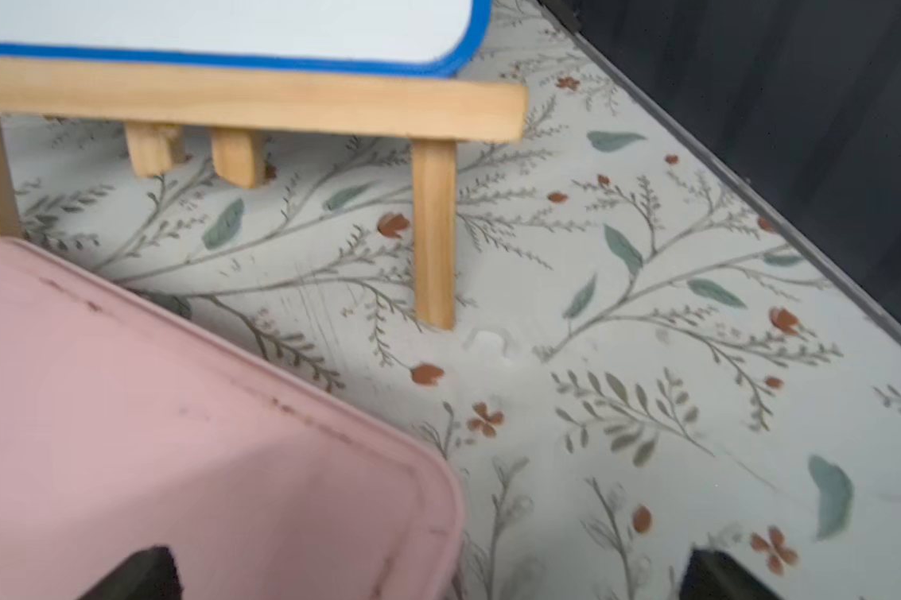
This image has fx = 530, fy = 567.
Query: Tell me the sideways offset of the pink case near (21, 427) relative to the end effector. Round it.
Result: 0.12 m left to line up with the pink case near (21, 427).
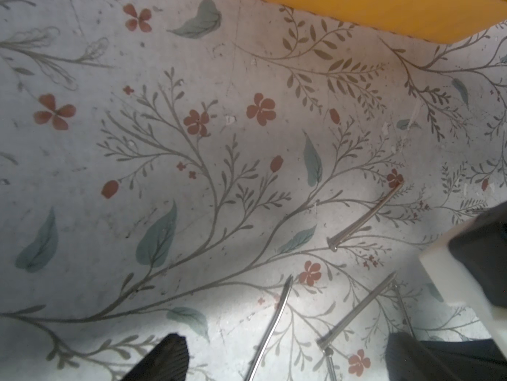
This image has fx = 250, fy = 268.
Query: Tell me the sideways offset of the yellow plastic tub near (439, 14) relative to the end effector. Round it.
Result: 0.09 m right to line up with the yellow plastic tub near (439, 14).
